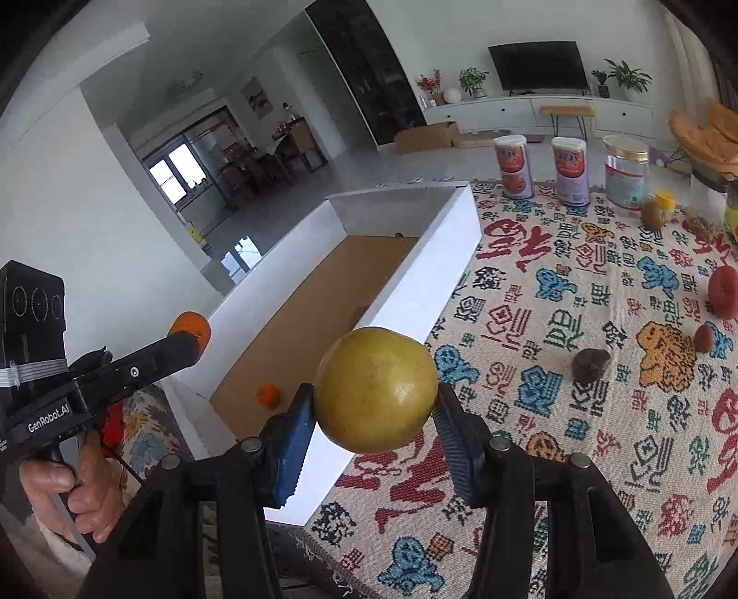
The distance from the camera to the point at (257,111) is 4.00 metres.
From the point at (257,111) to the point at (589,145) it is 4.97 metres.
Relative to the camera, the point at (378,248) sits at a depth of 0.53 metres.
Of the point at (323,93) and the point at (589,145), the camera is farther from the point at (323,93).
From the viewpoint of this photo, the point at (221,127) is 4.28 metres away.
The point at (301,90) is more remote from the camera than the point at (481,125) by 1.12 metres.
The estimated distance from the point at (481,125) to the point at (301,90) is 2.85 metres.
